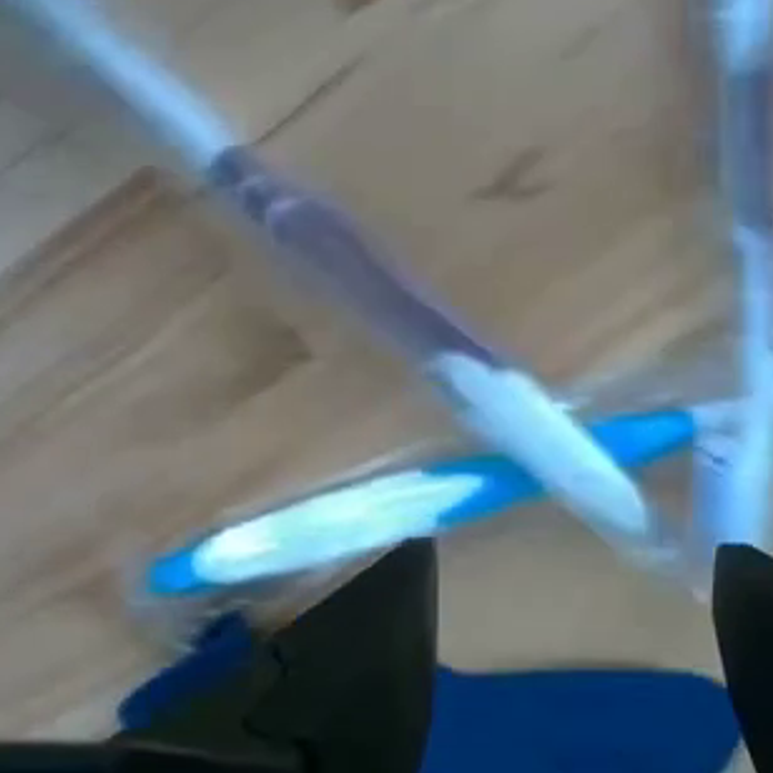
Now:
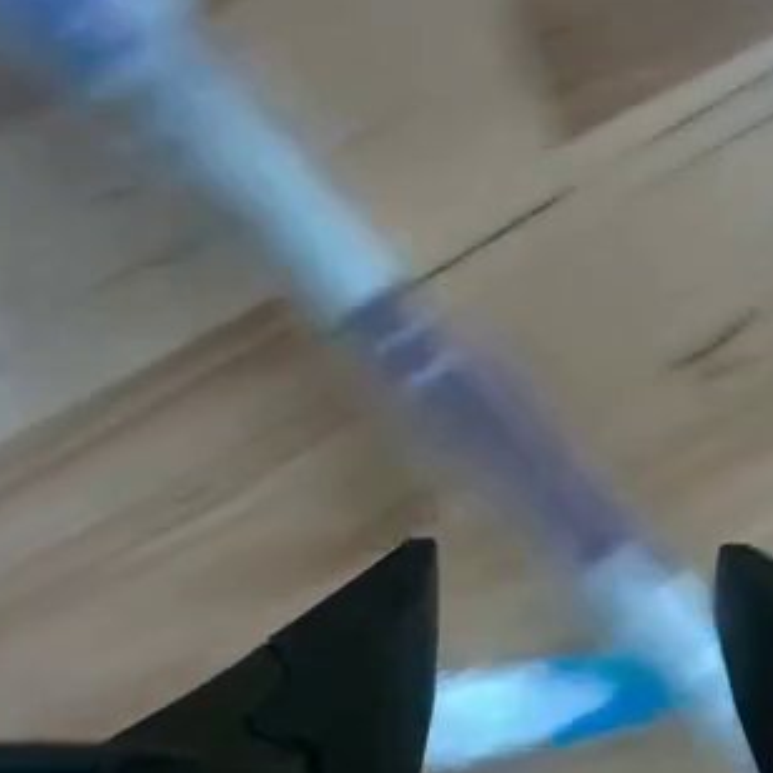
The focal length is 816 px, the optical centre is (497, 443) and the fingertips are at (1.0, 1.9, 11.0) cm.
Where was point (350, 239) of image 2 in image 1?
[196, 115]
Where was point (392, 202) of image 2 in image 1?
[222, 79]
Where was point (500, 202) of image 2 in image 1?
[305, 75]
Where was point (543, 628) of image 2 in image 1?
[418, 435]
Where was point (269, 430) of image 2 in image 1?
[163, 283]
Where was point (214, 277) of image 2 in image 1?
[97, 150]
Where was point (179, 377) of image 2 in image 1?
[80, 244]
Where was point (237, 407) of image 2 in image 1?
[130, 269]
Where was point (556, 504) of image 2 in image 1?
[410, 332]
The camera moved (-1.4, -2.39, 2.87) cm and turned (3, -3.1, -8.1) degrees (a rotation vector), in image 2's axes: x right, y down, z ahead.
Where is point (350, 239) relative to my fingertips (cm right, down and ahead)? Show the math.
Same point in image 1: (196, 115)
Lens distortion: small
Corrected for the turn = (196, 115) rotated by (-3, 3.1, 8.1) degrees = (295, 134)
Parallax in y = 134 - 239 = -105 px
Pixels from centre = 134 - 443 = -309 px
Depth = (focal length * move down - pixels from centre * move ahead) / parallax = (816 * (-2.39) - (-309) * 2.87) / (-105) = (-1950.24 - (-886.83)) / (-105) = -1063.41 / (-105) = 10.1 cm
Right of the camera = (x - centre x) * depth / focal length = (350 - 497) * 10.1 / 816 = -1.8 cm
Down from the camera = (y - centre y) * depth / focal length = (239 - 443) * 10.1 / 816 = -2.5 cm
Offset = (right, down, depth) - fingertips = (-1.8, -2.5, 10.1) - (1.0, 1.9, 11.0) = (-2.8, -4.4, -0.9) cm
Between the fingers? no
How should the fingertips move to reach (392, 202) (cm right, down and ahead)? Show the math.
Same point in image 1: (222, 79)
Lens distortion: small
Corrected for the turn = (222, 79) rotated by (-3, 3.1, 8.1) degrees = (324, 103)
Parallax in y = 103 - 202 = -99 px
Pixels from centre = 103 - 443 = -340 px
Depth = (focal length * move down - pixels from centre * move ahead) / parallax = (816 * (-2.39) - (-340) * 2.87) / (-99) = (-1950.24 - (-975.8)) / (-99) = -974.44 / (-99) = 9.8 cm
Right of the camera = (x - centre x) * depth / focal length = (392 - 497) * 9.8 / 816 = -1.3 cm
Down from the camera = (y - centre y) * depth / focal length = (202 - 443) * 9.8 / 816 = -2.9 cm
Offset = (right, down, depth) - fingertips = (-1.3, -2.9, 9.8) - (1.0, 1.9, 11.0) = (-2.3, -4.8, -1.2) cm
Between the fingers? no
